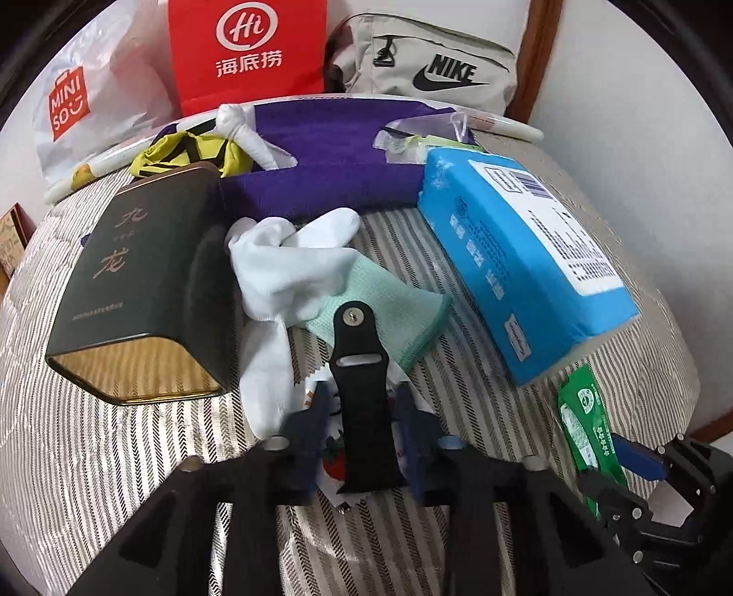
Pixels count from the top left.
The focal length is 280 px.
Find the black strap. Give the pixel, then the depth in centimetres.
[362, 390], 11.4 centimetres

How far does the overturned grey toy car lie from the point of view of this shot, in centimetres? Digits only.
No overturned grey toy car visible

The spot at [185, 348] to the spot at [189, 405], how far, in centimetres? Digits only.
5.5

